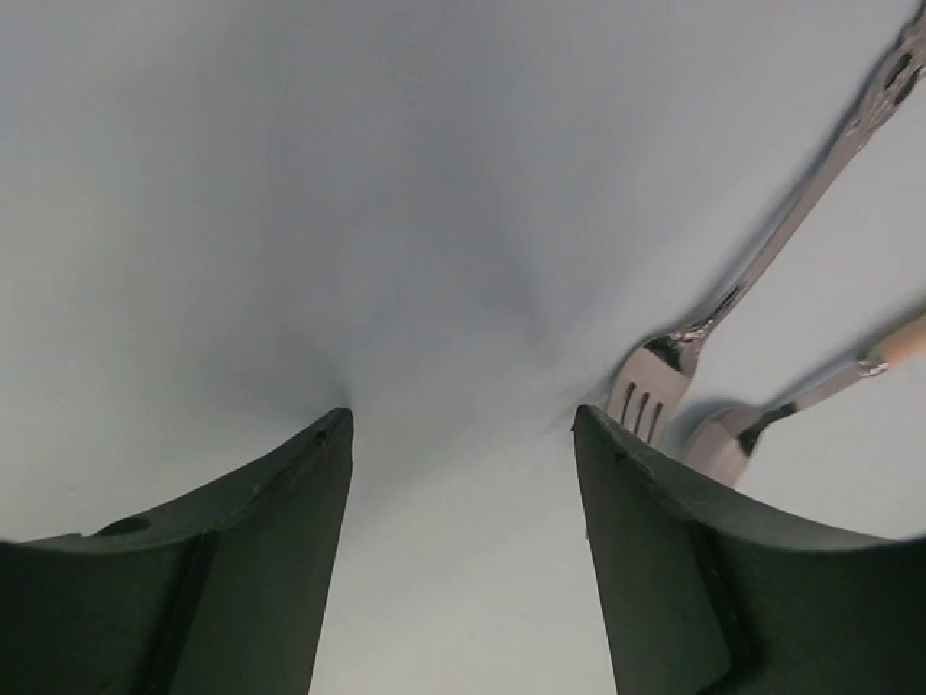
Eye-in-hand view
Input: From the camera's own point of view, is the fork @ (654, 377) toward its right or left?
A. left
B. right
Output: B. right
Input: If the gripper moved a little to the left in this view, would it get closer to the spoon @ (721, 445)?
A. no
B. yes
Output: A. no
